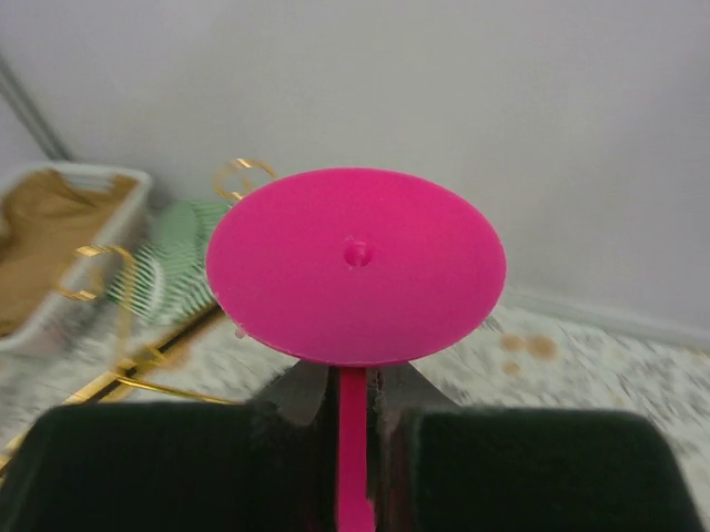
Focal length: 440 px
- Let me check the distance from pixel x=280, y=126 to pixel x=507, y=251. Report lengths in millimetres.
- About 350mm apart.
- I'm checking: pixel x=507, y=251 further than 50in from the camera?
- Nope
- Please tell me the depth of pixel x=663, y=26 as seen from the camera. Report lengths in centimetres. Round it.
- It's roughly 35cm from the lens.
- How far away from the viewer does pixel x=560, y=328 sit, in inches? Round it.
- It's about 24in away.
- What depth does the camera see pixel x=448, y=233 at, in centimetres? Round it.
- Close to 11cm.
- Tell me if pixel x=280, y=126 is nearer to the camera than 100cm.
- Yep
